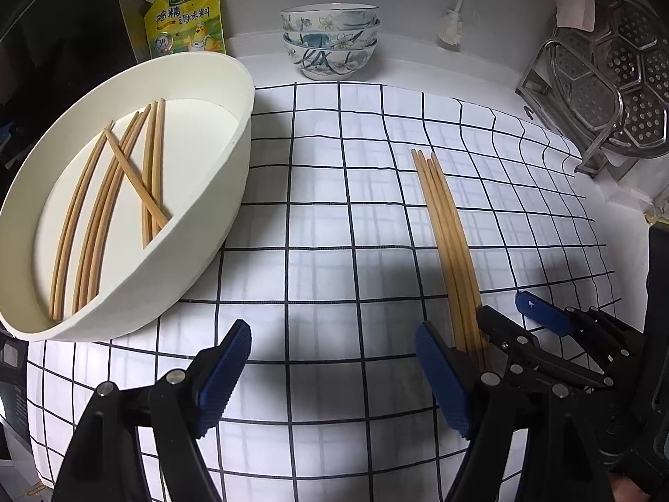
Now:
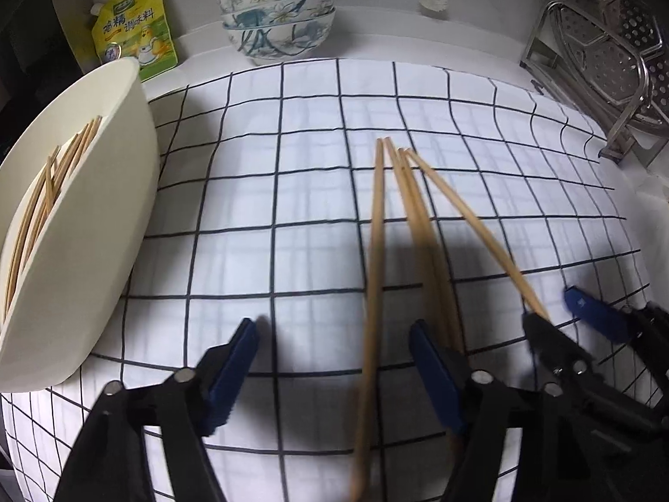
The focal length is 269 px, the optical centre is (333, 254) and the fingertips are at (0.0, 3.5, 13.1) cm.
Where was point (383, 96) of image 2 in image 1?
[414, 118]
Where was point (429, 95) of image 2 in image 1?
[446, 120]
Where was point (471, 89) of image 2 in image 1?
[477, 117]
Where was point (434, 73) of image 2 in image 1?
[451, 103]
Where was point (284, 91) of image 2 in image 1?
[341, 106]
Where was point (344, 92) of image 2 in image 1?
[386, 112]
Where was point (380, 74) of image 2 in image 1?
[412, 101]
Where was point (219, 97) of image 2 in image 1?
[285, 101]
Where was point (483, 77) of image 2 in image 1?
[486, 107]
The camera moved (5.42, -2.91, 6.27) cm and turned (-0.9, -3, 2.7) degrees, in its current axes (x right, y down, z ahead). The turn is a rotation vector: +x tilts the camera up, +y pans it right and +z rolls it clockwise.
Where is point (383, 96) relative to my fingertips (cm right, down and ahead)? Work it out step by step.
In image 1: (414, 118)
Lens distortion: too large to triangulate
Estimated depth ≈ 19.1 cm
Right of the camera ≈ 4.1 cm
Down from the camera ≈ -13.0 cm
From the fingertips = (right, down, depth) - fingertips = (4.1, -13.0, 19.1) - (0.0, 3.5, 13.1) = (4.1, -16.5, 6.0) cm
Would closing now pinch that exact spot? no
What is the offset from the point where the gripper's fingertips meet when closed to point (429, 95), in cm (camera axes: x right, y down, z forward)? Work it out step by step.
In image 1: (446, 120)
Lens distortion: too large to triangulate
Estimated depth ≈ 18.8 cm
Right of the camera ≈ 8.1 cm
Down from the camera ≈ -13.5 cm
From the fingertips = (right, down, depth) - fingertips = (8.1, -13.5, 18.8) - (0.0, 3.5, 13.1) = (8.1, -17.0, 5.7) cm
Would closing now pinch that exact spot? no
